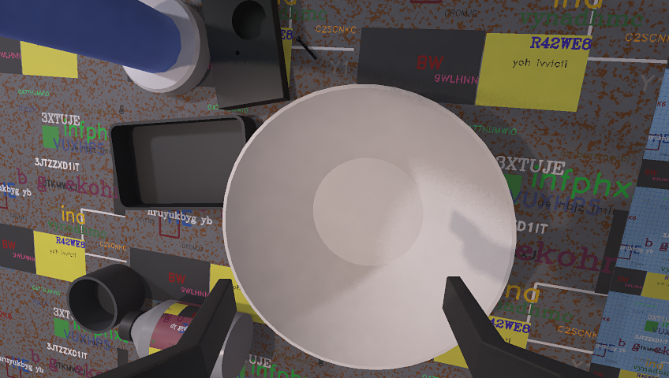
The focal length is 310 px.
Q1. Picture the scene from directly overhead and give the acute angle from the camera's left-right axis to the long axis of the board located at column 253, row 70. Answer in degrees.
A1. 83

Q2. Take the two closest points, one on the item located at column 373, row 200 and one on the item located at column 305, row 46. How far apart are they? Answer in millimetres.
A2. 75

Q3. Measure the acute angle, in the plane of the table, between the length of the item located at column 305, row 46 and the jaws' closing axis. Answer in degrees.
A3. 48

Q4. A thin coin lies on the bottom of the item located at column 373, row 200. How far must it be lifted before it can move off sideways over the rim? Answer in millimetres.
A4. 73

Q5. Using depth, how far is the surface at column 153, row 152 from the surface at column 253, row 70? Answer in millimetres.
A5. 144

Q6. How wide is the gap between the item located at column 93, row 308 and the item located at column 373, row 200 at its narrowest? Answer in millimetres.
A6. 174

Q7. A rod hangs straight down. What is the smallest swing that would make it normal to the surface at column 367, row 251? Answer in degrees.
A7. 0

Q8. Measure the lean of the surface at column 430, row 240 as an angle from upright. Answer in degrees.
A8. 38

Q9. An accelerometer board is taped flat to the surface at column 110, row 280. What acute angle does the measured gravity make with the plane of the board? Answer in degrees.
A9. 1

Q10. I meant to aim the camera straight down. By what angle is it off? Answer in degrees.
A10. 14

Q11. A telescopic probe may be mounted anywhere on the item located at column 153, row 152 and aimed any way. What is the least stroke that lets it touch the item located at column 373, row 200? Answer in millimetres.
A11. 30

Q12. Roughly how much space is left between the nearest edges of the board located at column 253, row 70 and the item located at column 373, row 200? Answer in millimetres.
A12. 52

